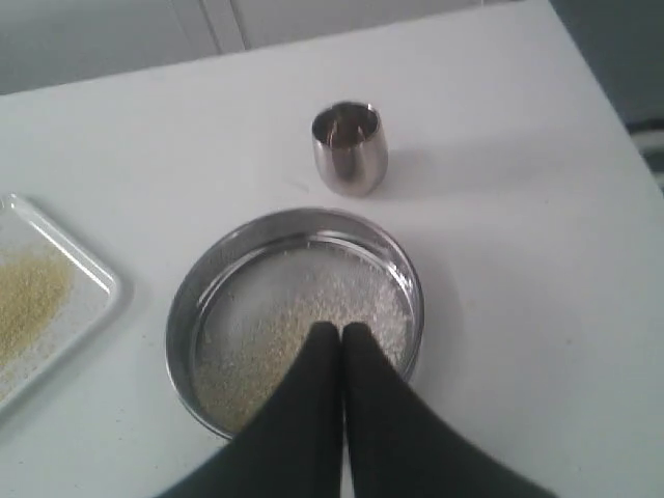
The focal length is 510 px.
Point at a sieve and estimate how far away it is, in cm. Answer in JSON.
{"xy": [296, 310], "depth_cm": 46.0}
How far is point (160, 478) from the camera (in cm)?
38.8
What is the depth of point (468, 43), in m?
0.669
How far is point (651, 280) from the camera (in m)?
0.434
